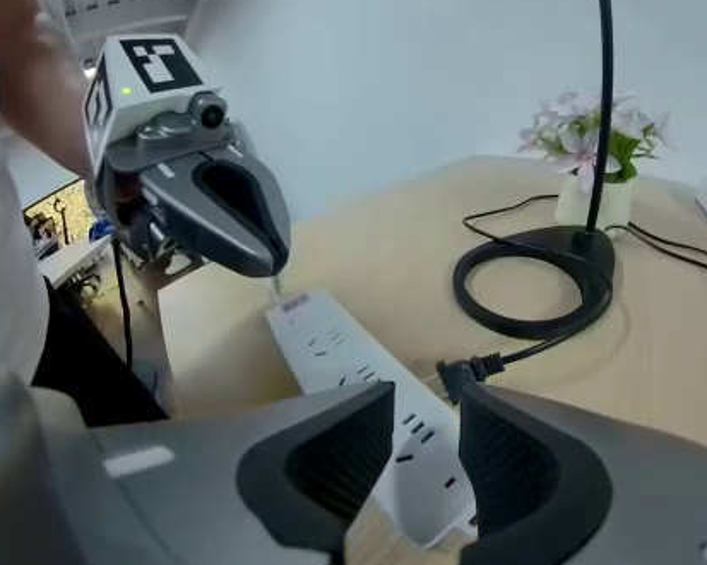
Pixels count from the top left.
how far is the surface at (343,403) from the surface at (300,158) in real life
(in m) 1.864 m
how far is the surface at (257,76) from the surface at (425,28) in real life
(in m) 1.516 m
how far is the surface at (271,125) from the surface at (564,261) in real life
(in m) 2.143 m
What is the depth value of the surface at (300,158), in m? 1.692 m
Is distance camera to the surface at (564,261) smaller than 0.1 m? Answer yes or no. No
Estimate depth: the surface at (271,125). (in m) 1.790 m
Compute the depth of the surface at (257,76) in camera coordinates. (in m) 1.614 m
